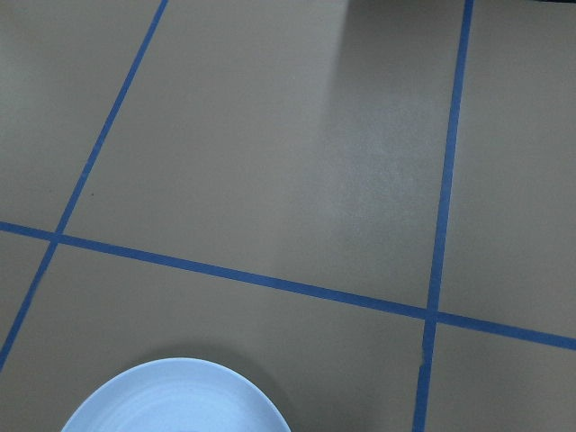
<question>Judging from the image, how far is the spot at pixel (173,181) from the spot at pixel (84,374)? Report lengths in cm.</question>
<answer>21.5</answer>
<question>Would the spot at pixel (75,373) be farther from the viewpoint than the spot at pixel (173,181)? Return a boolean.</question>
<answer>False</answer>
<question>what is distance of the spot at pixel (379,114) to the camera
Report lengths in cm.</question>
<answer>46.3</answer>
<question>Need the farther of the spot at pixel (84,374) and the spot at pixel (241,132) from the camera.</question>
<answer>spot at pixel (241,132)</answer>
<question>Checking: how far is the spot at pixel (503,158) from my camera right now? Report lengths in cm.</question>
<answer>42.7</answer>
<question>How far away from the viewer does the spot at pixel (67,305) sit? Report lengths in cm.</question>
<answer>42.9</answer>
